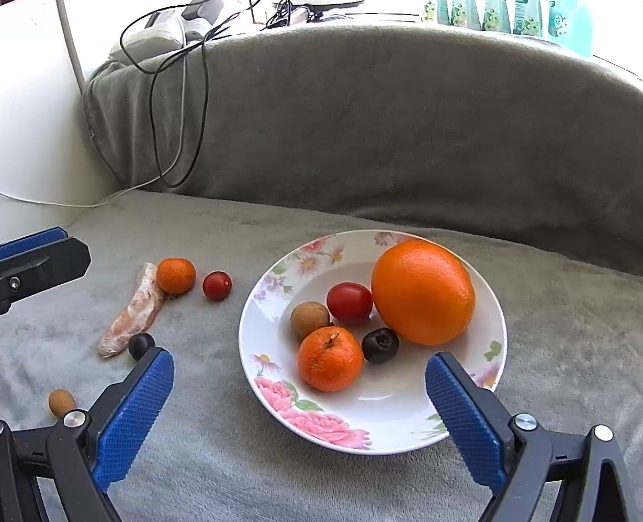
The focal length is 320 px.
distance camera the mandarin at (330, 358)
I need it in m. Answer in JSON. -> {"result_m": 0.182}
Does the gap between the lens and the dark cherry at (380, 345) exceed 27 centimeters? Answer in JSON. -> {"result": false}
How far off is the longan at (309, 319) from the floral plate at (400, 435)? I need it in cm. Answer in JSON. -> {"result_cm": 9.7}
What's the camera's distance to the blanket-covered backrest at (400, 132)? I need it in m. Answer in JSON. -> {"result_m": 0.284}
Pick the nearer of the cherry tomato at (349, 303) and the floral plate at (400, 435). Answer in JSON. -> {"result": "floral plate"}
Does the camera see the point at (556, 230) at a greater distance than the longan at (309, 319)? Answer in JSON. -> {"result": true}
